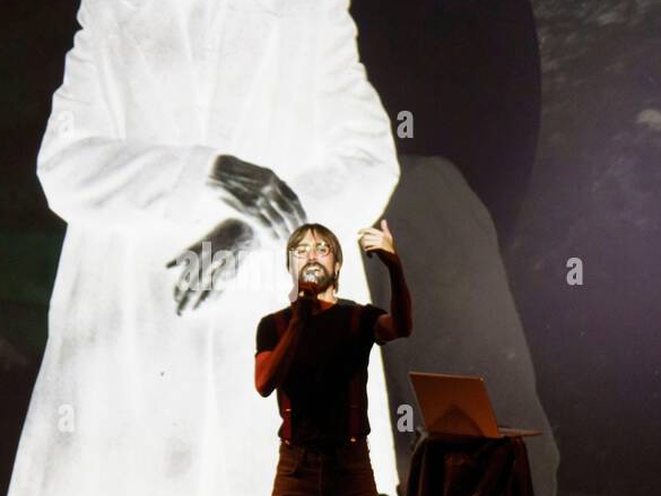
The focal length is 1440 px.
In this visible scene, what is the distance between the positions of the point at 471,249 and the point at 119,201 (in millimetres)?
1374

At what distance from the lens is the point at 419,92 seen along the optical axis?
5648 millimetres

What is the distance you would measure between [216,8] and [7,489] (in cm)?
203

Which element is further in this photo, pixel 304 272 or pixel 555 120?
pixel 555 120

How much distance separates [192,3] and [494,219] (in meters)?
1.43

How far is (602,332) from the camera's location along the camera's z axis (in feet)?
18.6

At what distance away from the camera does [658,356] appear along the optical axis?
567 cm

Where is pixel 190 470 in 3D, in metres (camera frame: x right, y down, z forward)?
(-0.54, 0.85, 5.47)

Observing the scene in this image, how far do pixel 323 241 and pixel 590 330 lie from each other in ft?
5.72

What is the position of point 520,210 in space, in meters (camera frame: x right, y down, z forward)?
(0.73, -0.14, 5.65)

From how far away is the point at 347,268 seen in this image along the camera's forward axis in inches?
218

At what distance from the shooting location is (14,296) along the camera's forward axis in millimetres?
5540

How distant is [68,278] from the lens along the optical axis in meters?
5.55

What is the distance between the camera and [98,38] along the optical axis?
560 cm

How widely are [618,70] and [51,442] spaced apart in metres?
2.62

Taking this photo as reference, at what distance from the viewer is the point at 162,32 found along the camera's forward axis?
18.4 ft

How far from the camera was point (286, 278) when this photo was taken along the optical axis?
5.51m

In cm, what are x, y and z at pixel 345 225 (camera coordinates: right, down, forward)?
(6, -9, 554)

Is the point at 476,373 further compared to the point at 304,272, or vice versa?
the point at 476,373

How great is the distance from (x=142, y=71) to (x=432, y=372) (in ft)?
5.28

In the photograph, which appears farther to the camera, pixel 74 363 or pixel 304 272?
pixel 74 363
